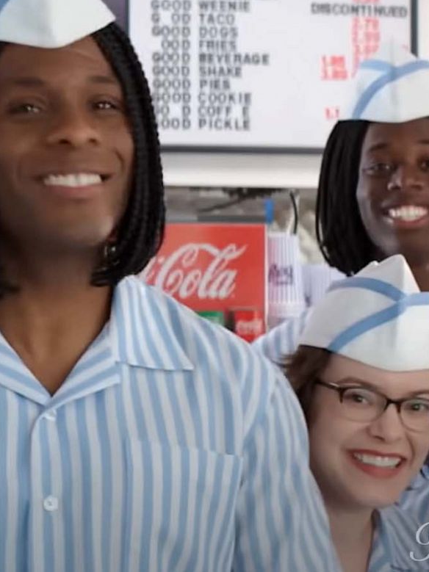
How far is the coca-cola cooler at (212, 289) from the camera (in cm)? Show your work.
Edges: (143, 276), (266, 276)
Actual size ≈ 29.7 cm
Size in the image = 266 - 143 = 123 px
Focal length ≈ 1070 px
Depth = focal length * actual size / size in the image = 1070 * 29.7 / 123 = 258.4 cm
